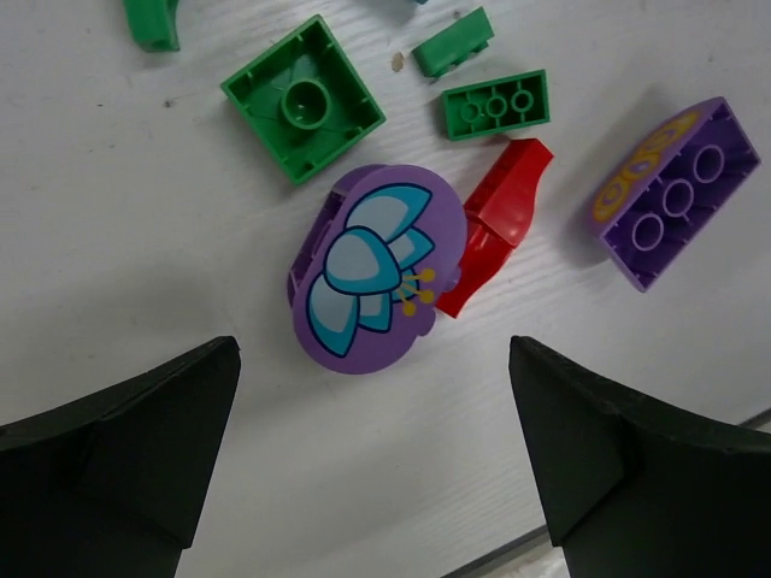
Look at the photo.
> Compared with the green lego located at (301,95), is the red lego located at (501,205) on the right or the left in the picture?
right
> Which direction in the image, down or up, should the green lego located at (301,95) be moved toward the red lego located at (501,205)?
down
